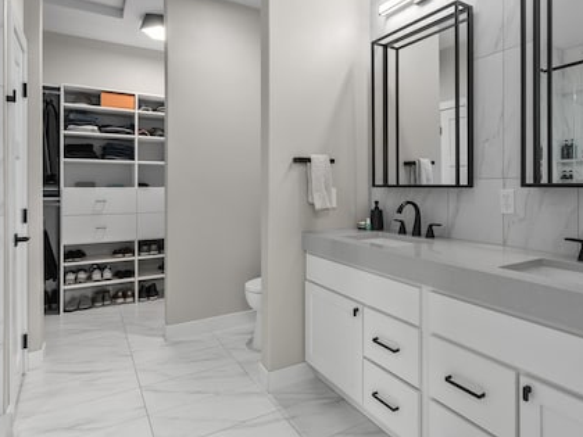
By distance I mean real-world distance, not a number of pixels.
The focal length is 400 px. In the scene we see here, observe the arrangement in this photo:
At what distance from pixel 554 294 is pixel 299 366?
1.72 m

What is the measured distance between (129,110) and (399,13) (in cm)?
298

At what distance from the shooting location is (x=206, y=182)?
334 centimetres

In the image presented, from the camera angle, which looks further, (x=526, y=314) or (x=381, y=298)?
(x=381, y=298)

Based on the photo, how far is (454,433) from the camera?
149 centimetres

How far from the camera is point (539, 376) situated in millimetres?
1192

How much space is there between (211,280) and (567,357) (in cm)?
269

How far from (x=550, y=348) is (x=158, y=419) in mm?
1862

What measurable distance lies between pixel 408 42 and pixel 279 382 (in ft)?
7.29

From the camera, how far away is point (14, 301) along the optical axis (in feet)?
7.81

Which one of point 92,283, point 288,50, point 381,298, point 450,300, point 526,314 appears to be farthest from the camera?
point 92,283

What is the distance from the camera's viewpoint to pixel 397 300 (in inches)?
68.9

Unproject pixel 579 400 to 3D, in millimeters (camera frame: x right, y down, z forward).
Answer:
(777, 486, 1098)

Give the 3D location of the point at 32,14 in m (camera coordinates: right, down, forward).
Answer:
(-1.73, -1.37, 2.64)

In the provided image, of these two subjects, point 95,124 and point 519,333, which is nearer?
point 519,333

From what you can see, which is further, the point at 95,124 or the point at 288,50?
the point at 95,124

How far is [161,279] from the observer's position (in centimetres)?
460

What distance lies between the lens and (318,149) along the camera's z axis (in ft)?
8.35

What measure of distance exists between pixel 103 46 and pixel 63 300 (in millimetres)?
2676

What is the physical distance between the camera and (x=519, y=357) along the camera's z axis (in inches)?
48.9

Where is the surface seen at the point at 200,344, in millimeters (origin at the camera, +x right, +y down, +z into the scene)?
(-693, 956, 3170)

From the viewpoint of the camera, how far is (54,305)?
4016mm

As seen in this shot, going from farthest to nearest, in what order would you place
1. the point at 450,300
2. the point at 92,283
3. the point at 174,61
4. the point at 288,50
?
the point at 92,283, the point at 174,61, the point at 288,50, the point at 450,300
